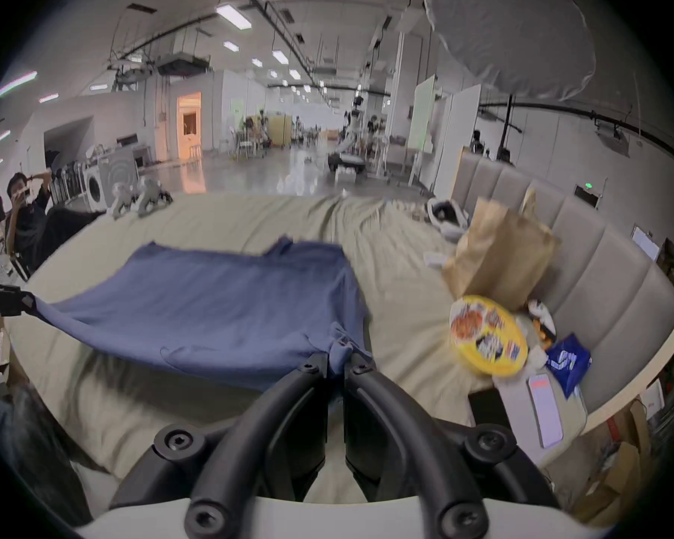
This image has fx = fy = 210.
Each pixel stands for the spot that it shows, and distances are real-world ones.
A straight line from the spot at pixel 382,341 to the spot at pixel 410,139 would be 430 centimeters long.
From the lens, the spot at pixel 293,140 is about 588 centimeters away.
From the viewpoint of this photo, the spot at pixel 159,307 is 34 centimeters away.
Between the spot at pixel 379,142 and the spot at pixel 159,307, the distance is 433 centimeters.
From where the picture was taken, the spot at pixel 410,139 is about 349 centimeters away.
